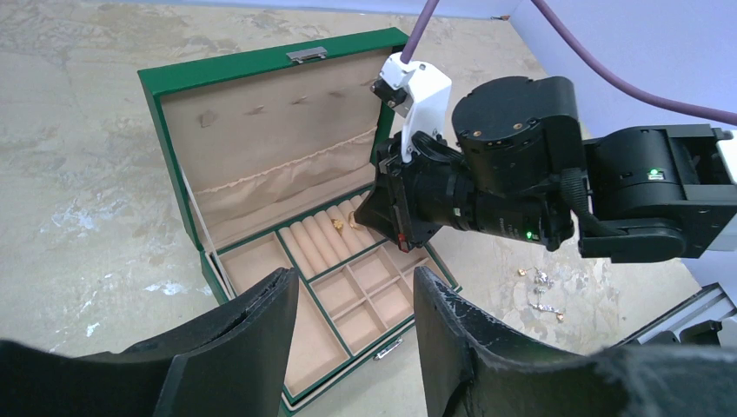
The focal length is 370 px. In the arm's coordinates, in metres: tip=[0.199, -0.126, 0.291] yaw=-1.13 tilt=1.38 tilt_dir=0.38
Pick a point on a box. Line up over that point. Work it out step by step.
Box: pixel (272, 121)
Where the gripper would land: (278, 372)
Offset right in the image ≈ -0.046 m
Offset up in the image ≈ 0.177 m
Image right, in the arm's axes = (cos(yaw), sin(yaw)) = (cos(-1.13), sin(-1.13)) = (0.427, -0.904)
Image up, in the arm's axes = (-sin(yaw), cos(yaw)) = (0.904, 0.427)
Move = offset right · image right + offset up · image up = -0.046 · (0.427, -0.904) + 0.177 · (0.904, 0.427) = (0.140, 0.117) m
New position = tip + move = (0.199, -0.126) + (0.140, 0.117) = (0.339, -0.009) m
Length of the move = √(0.140² + 0.117²) = 0.182 m
Lined up before moving (within 0.02 m)? 0.182 ≥ 0.02, so no
